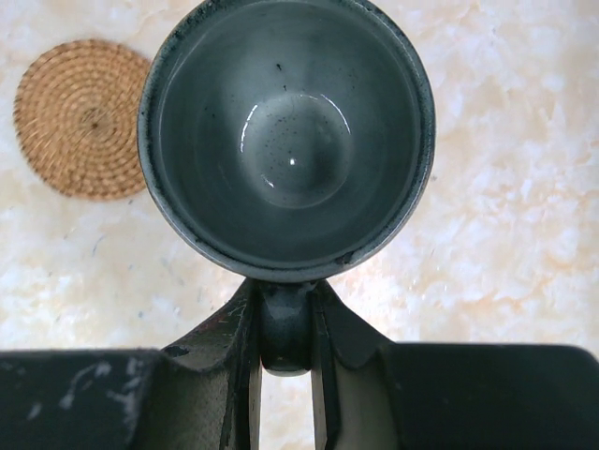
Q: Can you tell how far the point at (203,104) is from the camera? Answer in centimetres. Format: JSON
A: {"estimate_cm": 11.6}
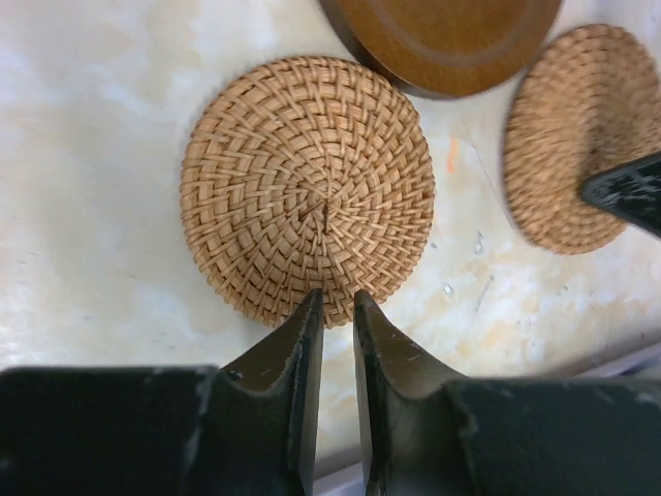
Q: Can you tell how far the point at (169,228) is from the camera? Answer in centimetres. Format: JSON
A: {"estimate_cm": 13.4}
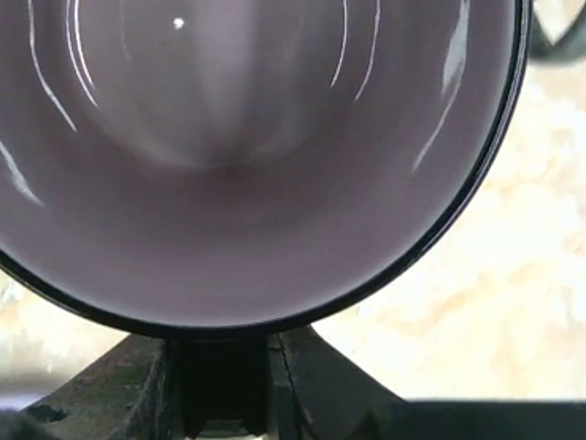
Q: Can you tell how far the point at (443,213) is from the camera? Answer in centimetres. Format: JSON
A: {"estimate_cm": 8.9}
